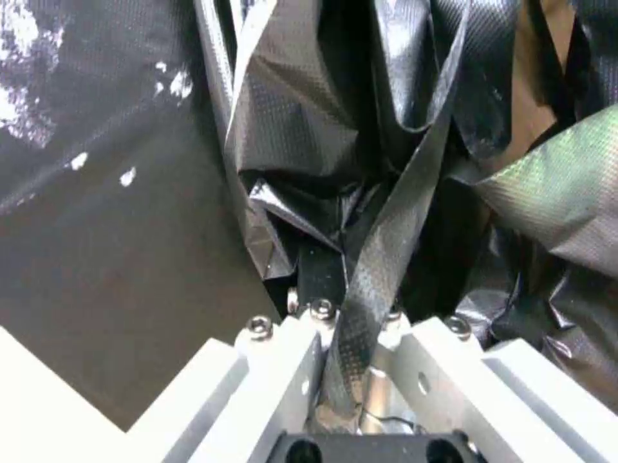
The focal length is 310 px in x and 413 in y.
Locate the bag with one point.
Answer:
(380,257)

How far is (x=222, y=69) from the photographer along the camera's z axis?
0.10m

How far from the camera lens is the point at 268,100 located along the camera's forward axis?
9.0 cm

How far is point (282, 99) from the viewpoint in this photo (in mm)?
90

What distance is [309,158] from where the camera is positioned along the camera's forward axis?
3.82 inches

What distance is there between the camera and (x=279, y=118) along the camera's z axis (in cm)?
9.2

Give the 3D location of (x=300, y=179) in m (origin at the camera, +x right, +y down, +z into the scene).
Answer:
(-0.002, -0.013, 0.100)

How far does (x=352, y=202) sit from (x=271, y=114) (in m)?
0.03

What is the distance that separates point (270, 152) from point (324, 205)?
0.91 inches

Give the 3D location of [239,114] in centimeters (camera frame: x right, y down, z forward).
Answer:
(-2.0, -2.6, 9.1)

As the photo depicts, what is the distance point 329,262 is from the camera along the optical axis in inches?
4.01

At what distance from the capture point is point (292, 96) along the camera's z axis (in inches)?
3.52

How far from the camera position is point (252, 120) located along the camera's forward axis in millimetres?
91
